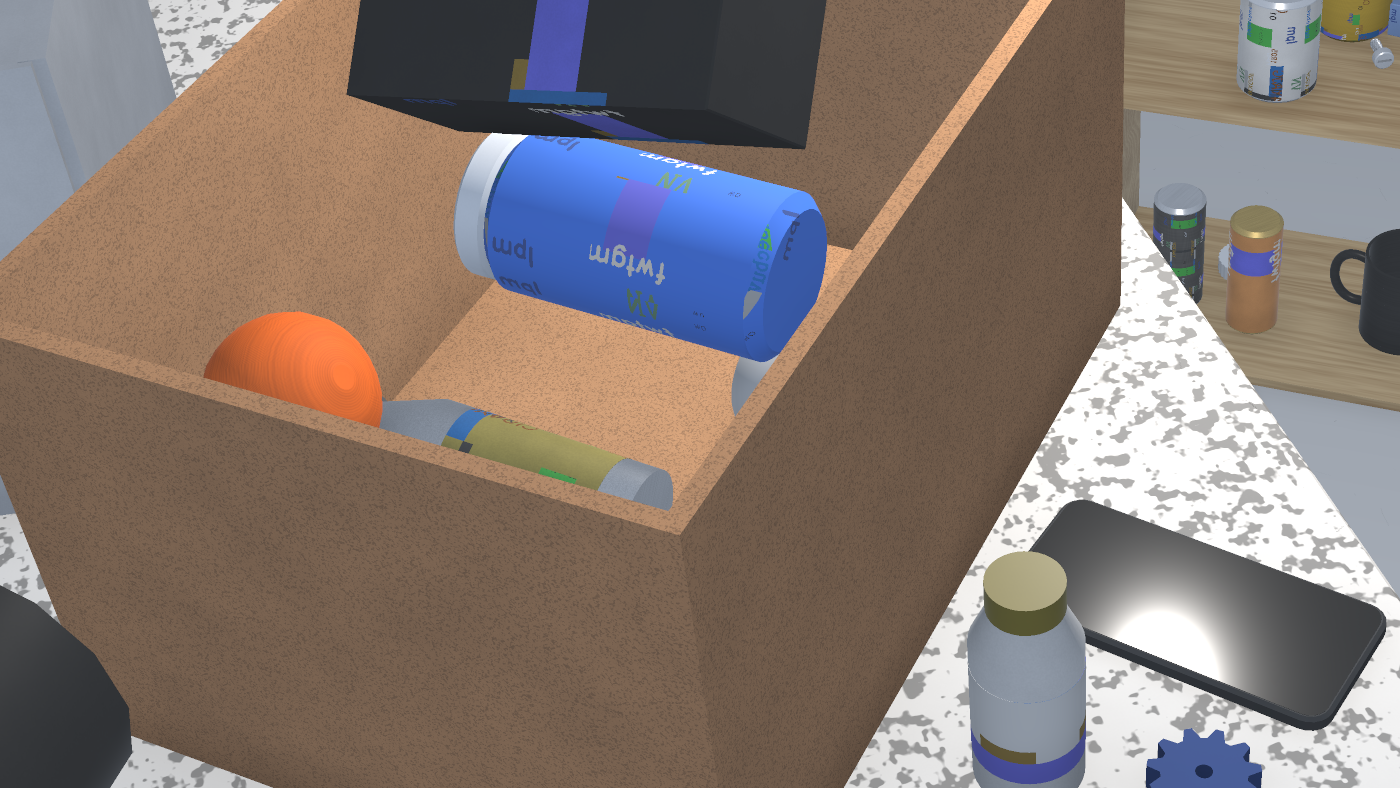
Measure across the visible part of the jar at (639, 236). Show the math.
Actual span ≈ 7.2 cm
Edges: (618, 321), (660, 155)
Span in pixels = √((660 - 618)² + (321 - 155)²) = 171 px
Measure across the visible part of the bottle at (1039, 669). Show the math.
Actual span ≈ 4.3 cm
Edges: (968, 669), (1085, 669)
Span in pixels = 1085 - 968 = 117 px
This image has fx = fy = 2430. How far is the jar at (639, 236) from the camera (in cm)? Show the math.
Distance from the camera = focal length × actual span / span in pixels = 2430 × 7.2 / 171 = 102.3 cm
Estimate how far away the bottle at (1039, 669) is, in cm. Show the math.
Distance from the camera = focal length × actual span / span in pixels = 2430 × 4.3 / 117 = 89.3 cm
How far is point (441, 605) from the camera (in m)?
0.83
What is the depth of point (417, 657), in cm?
86.2
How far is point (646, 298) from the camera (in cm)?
100.3
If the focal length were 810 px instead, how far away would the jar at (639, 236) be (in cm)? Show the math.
Distance from the camera = focal length × actual span / span in pixels = 810 × 7.2 / 171 = 34.1 cm
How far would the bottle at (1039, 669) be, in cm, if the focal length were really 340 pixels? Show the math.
Distance from the camera = focal length × actual span / span in pixels = 340 × 4.3 / 117 = 12.5 cm
